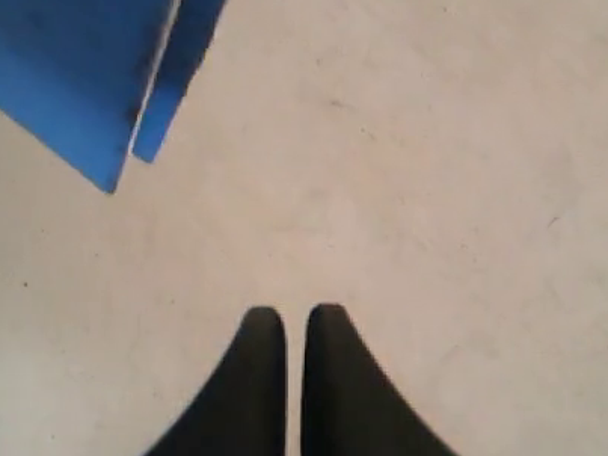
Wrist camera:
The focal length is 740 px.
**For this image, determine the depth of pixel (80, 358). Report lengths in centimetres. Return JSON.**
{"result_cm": 41}

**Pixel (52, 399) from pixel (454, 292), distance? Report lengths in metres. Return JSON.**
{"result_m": 0.25}

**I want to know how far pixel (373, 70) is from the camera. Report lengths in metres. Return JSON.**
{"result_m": 0.30}

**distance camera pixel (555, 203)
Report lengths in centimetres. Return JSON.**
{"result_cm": 24}

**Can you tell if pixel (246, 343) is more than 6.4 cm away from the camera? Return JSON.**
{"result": true}

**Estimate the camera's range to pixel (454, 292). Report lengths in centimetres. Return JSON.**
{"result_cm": 27}

